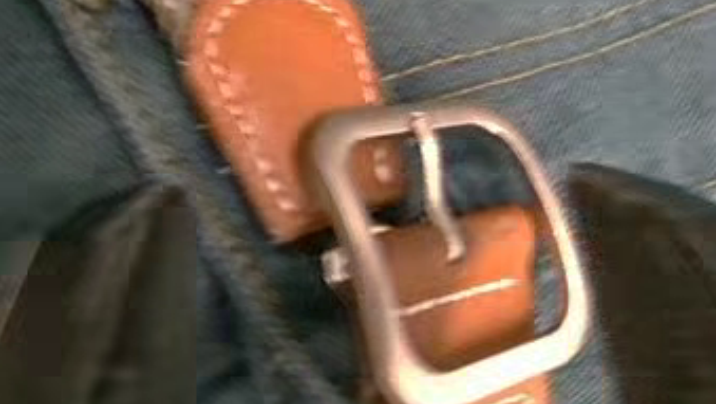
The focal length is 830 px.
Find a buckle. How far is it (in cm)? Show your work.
Pixel: (419, 388)
Edges: (410, 106), (502, 389)
Span in the image = √((502 − 410)² + (389 − 106)²) = 298 px
Actual span ≈ 3.8 cm
Depth = focal length × actual span ÷ span in the image = 830 × 3.8 ÷ 298 = 10.6 cm
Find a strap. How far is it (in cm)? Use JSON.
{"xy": [269, 34], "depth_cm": 11.0}
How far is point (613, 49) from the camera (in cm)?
15.4
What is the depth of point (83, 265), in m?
0.072
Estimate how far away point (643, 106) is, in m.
0.155
